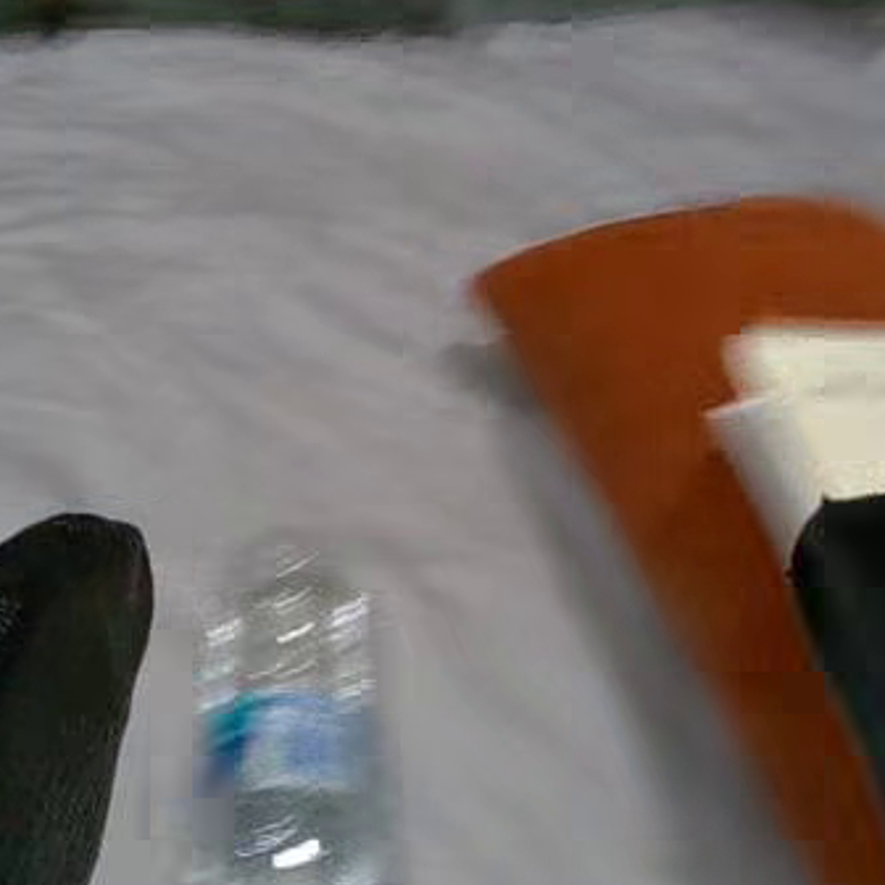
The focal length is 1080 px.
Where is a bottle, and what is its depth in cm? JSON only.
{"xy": [288, 883], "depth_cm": 33.3}
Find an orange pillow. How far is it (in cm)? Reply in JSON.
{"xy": [617, 314], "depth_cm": 48.7}
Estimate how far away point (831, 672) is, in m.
0.098
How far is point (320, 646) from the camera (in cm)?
40.9
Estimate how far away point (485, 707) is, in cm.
41.7
